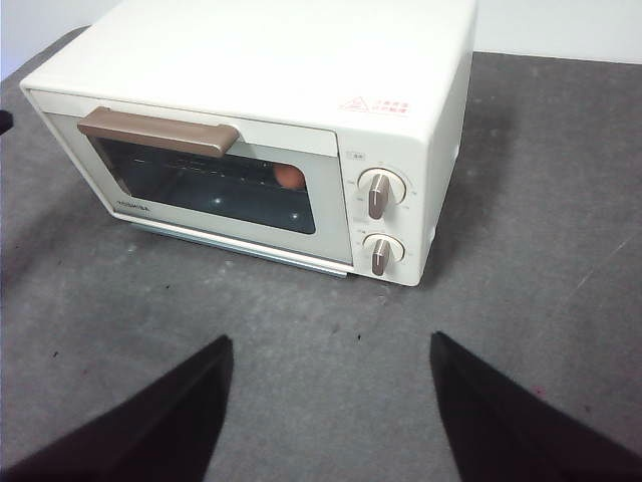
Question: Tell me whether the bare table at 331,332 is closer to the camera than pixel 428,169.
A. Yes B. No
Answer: B. No

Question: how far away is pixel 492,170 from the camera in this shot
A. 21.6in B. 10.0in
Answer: A. 21.6in

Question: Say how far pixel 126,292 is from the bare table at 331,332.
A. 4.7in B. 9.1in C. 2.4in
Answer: B. 9.1in

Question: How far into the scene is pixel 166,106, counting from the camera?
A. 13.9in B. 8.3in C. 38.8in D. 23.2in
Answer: A. 13.9in

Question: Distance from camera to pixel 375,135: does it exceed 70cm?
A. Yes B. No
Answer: B. No

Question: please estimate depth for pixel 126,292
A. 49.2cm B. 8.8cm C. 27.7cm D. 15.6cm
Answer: A. 49.2cm

